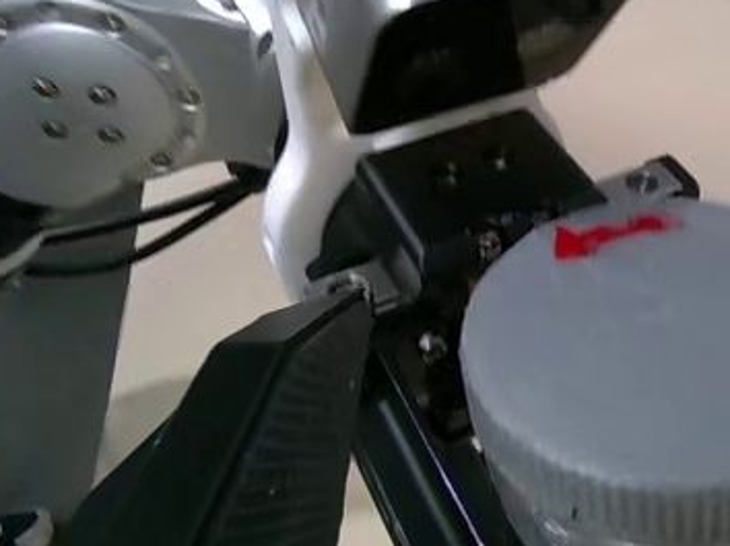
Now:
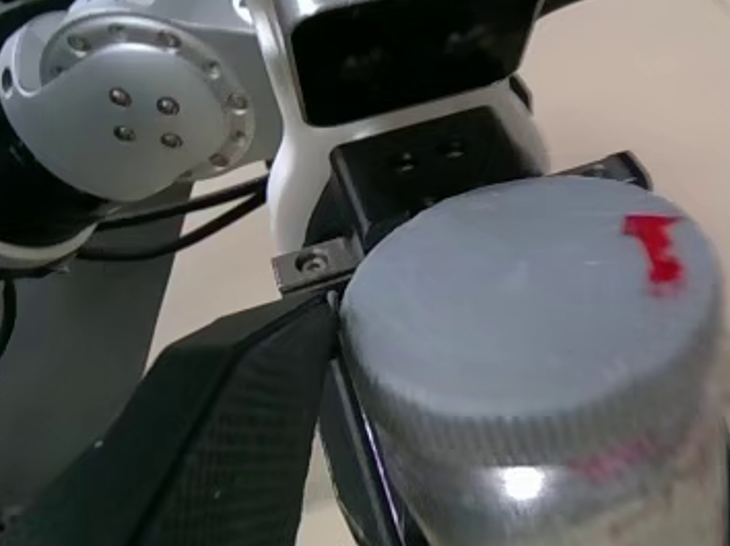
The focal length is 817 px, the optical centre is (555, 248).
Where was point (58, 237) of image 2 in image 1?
out of view
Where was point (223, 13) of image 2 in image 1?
out of view
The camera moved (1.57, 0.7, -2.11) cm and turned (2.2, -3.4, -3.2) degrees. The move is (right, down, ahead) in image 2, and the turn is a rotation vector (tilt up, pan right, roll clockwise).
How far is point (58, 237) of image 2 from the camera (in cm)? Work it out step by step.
In image 1: out of view, so can't triangulate
Depth by eye ≈ 25.3 cm
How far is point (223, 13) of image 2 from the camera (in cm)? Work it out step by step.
In image 1: out of view, so can't triangulate
Depth by eye ≈ 21.1 cm
